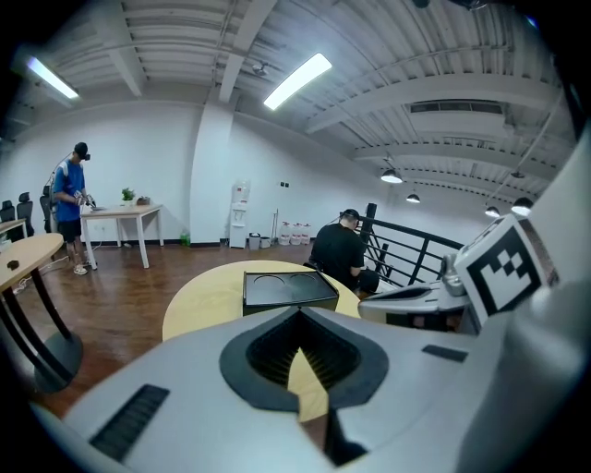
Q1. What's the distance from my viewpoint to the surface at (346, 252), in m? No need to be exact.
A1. About 1.1m.

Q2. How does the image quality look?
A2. The room is well lit and fairly clear, but the wide lens bends straight lines and darkens the corners.

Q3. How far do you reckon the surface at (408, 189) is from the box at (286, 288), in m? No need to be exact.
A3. ~6.1m

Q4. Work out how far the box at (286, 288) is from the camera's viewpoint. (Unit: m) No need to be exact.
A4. Estimated at 0.4m.

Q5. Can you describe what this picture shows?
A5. A wide-angle view from a gripper shows a room with white walls and a dark wood floor, with a black tray-like object on a round table, a person in blue standing at a white-legged table, and a person in black near a dark railing.

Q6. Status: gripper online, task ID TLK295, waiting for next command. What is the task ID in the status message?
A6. TLK295

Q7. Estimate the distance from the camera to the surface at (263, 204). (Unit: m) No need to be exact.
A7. It's 2.8m away.

